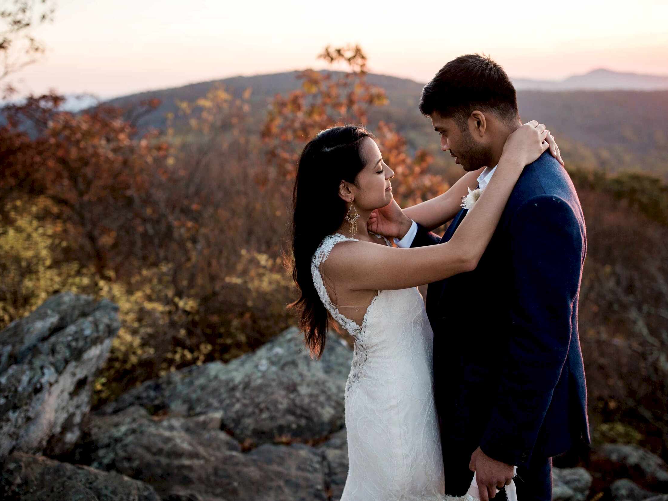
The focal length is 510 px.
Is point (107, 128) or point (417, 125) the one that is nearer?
point (107, 128)

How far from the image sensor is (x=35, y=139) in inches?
316

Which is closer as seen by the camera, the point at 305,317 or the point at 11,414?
the point at 305,317

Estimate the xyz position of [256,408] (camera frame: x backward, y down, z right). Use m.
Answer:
(-4.44, 1.38, -0.67)

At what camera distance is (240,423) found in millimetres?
4362

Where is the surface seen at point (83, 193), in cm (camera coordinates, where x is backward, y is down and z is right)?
(-834, -92, -408)

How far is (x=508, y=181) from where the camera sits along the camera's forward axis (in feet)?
6.07

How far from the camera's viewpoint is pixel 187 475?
3.26 meters

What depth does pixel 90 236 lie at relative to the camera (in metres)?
8.06

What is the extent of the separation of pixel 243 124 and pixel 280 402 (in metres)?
9.09

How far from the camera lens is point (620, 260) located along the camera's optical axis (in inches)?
502

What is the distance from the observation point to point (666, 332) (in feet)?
25.7

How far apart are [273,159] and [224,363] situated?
15.6 ft

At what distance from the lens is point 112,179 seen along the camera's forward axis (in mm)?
8273

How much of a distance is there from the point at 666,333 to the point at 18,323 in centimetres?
832

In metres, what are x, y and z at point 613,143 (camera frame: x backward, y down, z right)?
(-31.12, -6.67, 17.39)

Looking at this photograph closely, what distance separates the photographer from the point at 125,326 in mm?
5845

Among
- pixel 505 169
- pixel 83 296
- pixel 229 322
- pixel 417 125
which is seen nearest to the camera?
pixel 505 169

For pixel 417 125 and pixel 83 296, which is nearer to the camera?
pixel 83 296

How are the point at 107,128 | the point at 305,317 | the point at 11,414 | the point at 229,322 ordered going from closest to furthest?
the point at 305,317 < the point at 11,414 < the point at 229,322 < the point at 107,128

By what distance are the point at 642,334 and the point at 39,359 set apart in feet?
28.4

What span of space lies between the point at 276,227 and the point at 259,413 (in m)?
4.58

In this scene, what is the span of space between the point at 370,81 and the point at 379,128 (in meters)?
0.92
